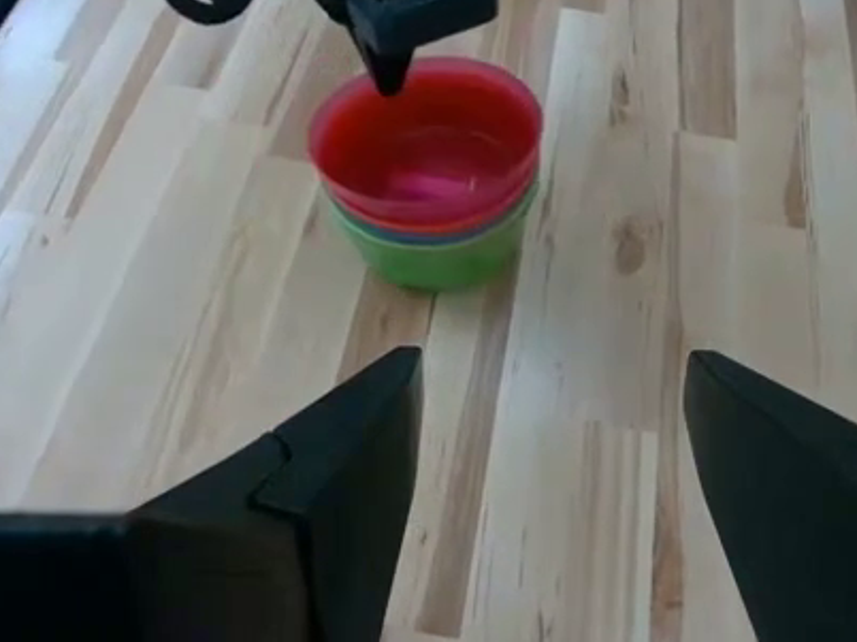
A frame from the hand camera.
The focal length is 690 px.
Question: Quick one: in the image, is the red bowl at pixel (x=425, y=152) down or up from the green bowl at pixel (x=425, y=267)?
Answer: Up

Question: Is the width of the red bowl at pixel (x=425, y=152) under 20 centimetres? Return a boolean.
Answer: True

